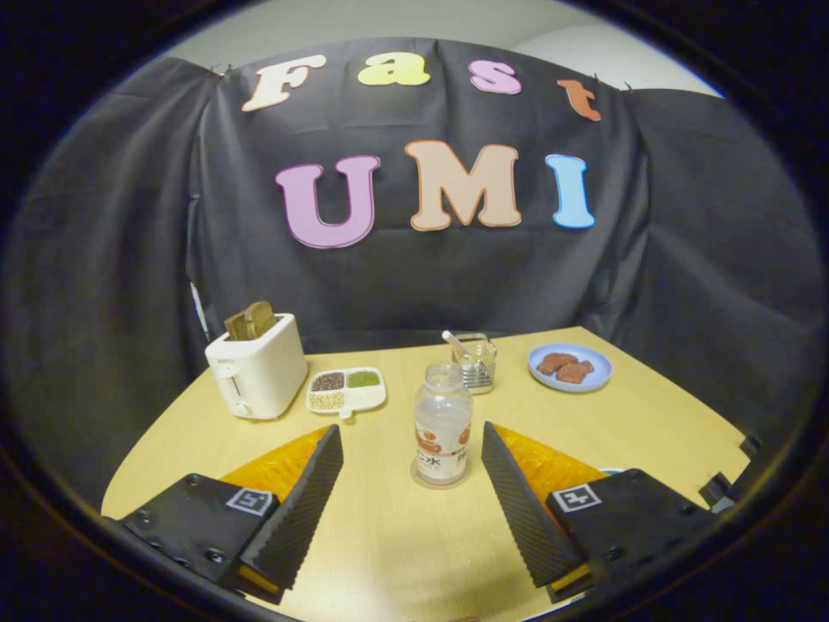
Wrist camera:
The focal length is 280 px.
For the white tray at pixel [376, 399] versus the bottle at pixel [442, 424], closer to the camera is the bottle.
The bottle at pixel [442, 424] has a width of 6 centimeters.
As the crow flies, the white toaster at pixel [256, 372] to the bottle at pixel [442, 424] is 33 centimeters.
For the blue plate at pixel [595, 377] versus the white toaster at pixel [256, 372], closer to the camera is the white toaster.
The round coaster at pixel [418, 479] and the blue plate at pixel [595, 377] are 42 centimeters apart.
